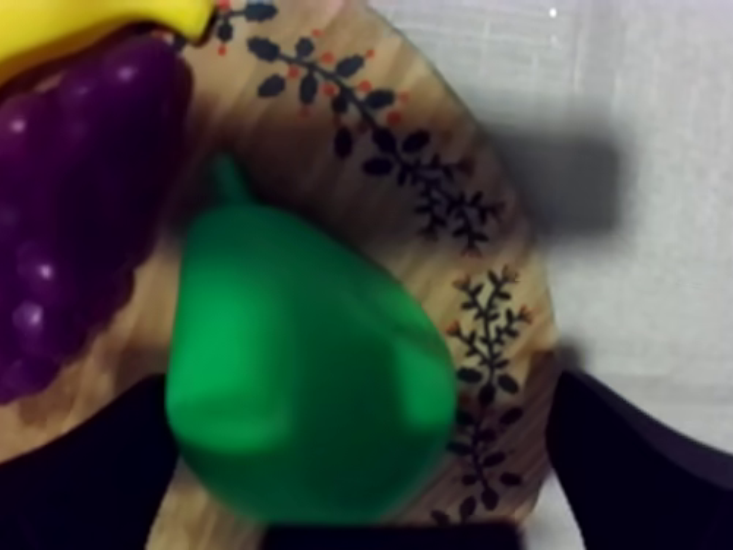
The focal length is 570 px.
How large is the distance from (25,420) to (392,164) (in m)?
0.162

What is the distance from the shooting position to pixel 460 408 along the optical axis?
168mm

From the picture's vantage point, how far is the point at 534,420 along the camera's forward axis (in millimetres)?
167

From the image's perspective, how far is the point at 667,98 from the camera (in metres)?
0.155

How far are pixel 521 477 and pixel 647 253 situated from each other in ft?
0.274

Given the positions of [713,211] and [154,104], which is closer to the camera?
[154,104]

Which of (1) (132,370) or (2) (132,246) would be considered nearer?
(2) (132,246)

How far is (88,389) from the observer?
0.579ft

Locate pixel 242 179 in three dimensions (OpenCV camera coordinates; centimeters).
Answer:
(-3.3, -2.6, 14.9)

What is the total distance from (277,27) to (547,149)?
0.085m

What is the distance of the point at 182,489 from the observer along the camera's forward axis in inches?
7.28

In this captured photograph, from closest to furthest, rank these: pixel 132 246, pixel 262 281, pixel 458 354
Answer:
pixel 262 281
pixel 132 246
pixel 458 354

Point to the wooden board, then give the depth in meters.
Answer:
(438, 190), 0.150 meters

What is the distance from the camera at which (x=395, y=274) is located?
158mm

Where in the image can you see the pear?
(297,373)

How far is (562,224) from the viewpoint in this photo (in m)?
0.164

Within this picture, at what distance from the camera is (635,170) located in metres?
0.160

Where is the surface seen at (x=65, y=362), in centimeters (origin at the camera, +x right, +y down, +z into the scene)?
(-8.6, 2.5, 14.4)

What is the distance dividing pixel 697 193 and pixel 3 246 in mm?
202
